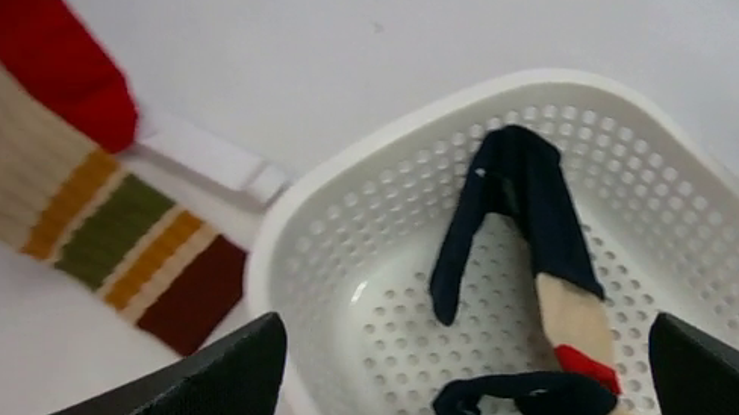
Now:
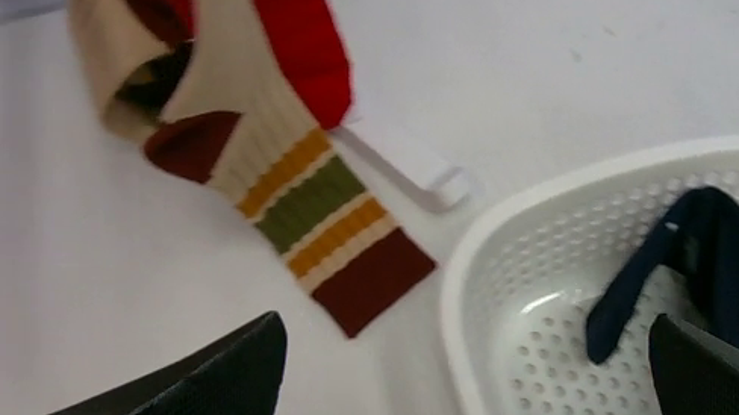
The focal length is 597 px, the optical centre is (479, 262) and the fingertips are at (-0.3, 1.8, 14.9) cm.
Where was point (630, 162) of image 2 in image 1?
[426, 115]
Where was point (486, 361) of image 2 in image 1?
[329, 346]
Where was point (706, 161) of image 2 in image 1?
[503, 100]
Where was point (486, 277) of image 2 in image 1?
[305, 260]
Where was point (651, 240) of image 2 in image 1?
[468, 190]
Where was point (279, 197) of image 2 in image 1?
[73, 231]
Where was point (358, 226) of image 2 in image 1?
[174, 243]
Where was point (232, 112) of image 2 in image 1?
out of view
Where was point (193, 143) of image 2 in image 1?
out of view
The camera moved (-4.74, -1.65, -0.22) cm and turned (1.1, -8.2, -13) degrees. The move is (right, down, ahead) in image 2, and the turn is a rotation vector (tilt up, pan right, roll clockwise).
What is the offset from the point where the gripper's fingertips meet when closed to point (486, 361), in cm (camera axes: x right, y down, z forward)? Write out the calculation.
In image 1: (329, 346)
Lens distortion: small
Corrected for the turn = (329, 346) rotated by (-1.1, 8.2, 13) degrees = (401, 330)
Disparity in x = 401 - 486 = -85 px
Pixels from centre = 401 - 479 = -78 px
Depth = (focal length * move right - pixels from centre * move ahead) / disparity = (597 * (-4.74) - (-78) * (-0.22)) / (-85) = (-2829.78 - 17.16) / (-85) = -2846.94 / (-85) = 33.5 cm
Right of the camera = (x - centre x) * depth / focal length = (486 - 479) * 33.5 / 597 = 0.4 cm
Down from the camera = (y - centre y) * depth / focal length = (361 - 262) * 33.5 / 597 = 5.6 cm
From the fingertips = (right, down, depth) - fingertips = (0.4, 5.6, 33.5) - (-0.3, 1.8, 14.9) = (0.7, 3.8, 18.6) cm
Would closing now pinch that exact spot? no
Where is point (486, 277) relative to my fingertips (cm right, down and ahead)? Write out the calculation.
In image 1: (305, 260)
Lens distortion: small
Corrected for the turn = (305, 260) rotated by (-1.1, 8.2, 13) degrees = (397, 243)
Disparity in x = 397 - 486 = -89 px
Pixels from centre = 397 - 479 = -82 px
Depth = (focal length * move right - pixels from centre * move ahead) / disparity = (597 * (-4.74) - (-82) * (-0.22)) / (-89) = (-2829.78 - 18.04) / (-89) = -2847.82 / (-89) = 32.0 cm
Right of the camera = (x - centre x) * depth / focal length = (486 - 479) * 32.0 / 597 = 0.4 cm
Down from the camera = (y - centre y) * depth / focal length = (277 - 262) * 32.0 / 597 = 0.8 cm
From the fingertips = (right, down, depth) - fingertips = (0.4, 0.8, 32.0) - (-0.3, 1.8, 14.9) = (0.7, -1.0, 17.1) cm
Would closing now pinch that exact spot? no
